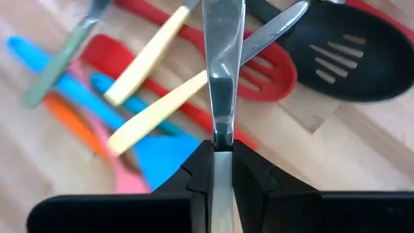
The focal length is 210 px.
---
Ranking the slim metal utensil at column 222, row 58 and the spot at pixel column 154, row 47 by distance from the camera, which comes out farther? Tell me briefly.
The spot at pixel column 154, row 47 is deeper.
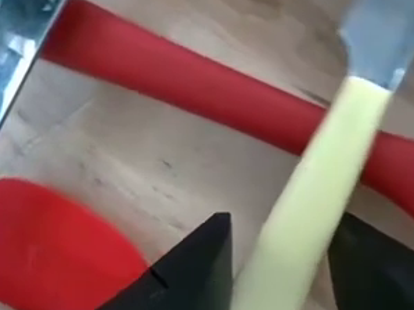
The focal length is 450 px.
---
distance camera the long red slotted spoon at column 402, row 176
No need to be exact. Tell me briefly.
The camera is 4 in from the long red slotted spoon at column 402, row 176.
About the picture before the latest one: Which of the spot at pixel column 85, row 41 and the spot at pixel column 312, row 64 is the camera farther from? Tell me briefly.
It would be the spot at pixel column 85, row 41.
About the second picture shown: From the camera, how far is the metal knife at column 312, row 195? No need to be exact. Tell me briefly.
Maybe 3 in.
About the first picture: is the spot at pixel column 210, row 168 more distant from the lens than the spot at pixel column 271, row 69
No
